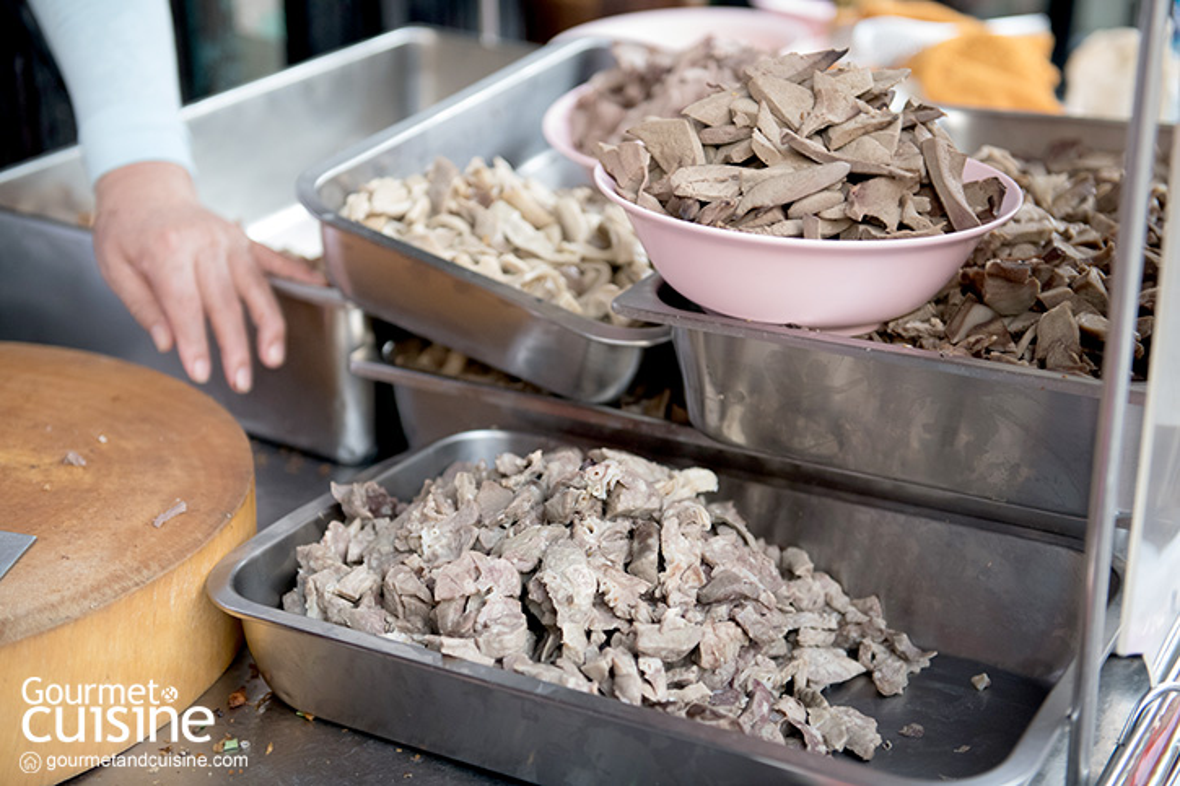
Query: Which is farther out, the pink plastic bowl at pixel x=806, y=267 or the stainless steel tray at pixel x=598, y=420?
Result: The stainless steel tray.
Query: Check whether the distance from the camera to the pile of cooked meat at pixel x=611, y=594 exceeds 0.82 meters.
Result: Yes.
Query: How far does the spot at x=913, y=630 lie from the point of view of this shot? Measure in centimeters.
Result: 113.0 centimeters.
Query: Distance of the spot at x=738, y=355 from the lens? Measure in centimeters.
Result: 109.0 centimeters.
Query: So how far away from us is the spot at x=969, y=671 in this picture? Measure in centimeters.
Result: 110.4 centimeters.
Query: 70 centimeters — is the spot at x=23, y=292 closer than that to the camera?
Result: No.
